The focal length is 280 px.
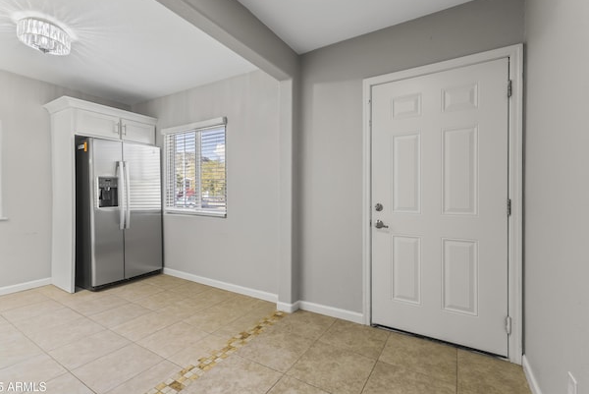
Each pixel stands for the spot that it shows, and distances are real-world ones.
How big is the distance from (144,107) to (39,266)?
8.26 feet

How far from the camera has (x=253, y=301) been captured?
3.05 metres

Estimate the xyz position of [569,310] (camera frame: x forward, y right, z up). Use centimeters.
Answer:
(118, 115, -48)

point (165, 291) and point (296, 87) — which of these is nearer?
point (296, 87)

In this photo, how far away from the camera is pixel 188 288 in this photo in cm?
341

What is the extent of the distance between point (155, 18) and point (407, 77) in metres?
2.06

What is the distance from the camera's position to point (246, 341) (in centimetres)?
220

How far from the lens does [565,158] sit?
124 centimetres

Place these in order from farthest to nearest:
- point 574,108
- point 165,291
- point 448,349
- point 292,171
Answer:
point 165,291
point 292,171
point 448,349
point 574,108

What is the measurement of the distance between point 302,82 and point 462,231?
6.40ft

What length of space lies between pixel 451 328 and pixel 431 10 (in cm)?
241

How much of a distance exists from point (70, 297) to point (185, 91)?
2.84 metres

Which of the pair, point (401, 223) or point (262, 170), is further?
point (262, 170)

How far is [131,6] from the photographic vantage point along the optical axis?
2.04 m

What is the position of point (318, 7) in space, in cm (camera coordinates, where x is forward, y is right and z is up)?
(208, 18, 142)

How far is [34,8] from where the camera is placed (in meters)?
2.04

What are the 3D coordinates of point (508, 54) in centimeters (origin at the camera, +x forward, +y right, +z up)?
(190, 145, 96)

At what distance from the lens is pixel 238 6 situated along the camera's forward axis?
79.4 inches

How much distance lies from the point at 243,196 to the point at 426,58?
7.22 ft

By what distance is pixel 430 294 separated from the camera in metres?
2.19

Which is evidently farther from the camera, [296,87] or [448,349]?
[296,87]

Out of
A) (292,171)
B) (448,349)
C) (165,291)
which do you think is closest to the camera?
(448,349)

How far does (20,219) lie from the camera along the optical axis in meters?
3.24
